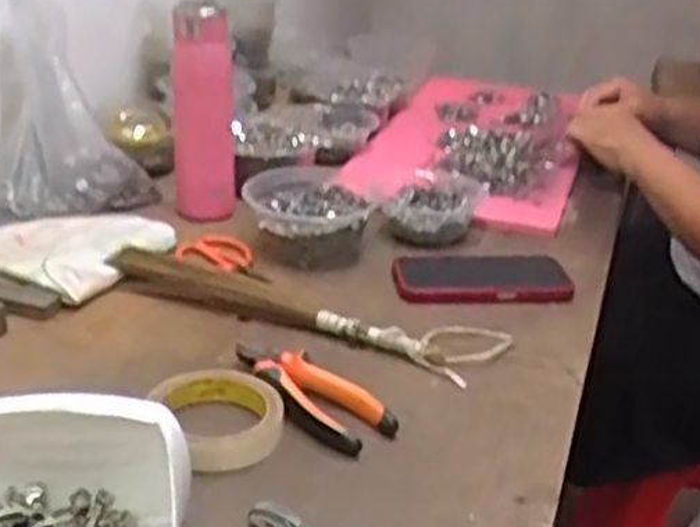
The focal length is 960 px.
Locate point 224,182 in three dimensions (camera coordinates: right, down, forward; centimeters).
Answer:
(-13.6, -8.7, 105.1)

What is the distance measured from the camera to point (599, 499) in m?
1.369

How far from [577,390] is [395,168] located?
0.513 metres

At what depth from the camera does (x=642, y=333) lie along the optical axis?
1.399 metres

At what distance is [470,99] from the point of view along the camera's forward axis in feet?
4.903

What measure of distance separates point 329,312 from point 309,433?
0.167 metres

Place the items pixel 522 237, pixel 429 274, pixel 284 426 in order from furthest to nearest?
pixel 522 237, pixel 429 274, pixel 284 426

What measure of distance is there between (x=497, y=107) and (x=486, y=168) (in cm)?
34.1

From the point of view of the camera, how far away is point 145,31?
129.4 centimetres

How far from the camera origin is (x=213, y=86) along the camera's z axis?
3.362 feet

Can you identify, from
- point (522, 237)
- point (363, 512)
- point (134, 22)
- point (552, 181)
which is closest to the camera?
point (363, 512)

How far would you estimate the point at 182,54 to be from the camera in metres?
0.996

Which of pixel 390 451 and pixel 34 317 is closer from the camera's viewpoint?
pixel 390 451

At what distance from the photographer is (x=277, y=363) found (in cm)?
73.0

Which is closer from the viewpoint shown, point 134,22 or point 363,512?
point 363,512

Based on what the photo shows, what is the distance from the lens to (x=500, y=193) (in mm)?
1119

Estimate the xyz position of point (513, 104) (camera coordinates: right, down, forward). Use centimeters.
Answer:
(25.5, -24.7, 151.8)

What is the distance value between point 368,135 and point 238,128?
0.673 feet

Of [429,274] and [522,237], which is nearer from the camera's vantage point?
[429,274]

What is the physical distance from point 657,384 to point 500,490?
0.872 metres

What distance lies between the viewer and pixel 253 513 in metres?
0.597

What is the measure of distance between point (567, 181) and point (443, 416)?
1.869 ft

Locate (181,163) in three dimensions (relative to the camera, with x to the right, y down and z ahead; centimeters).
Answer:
(-18.3, -10.8, 105.4)
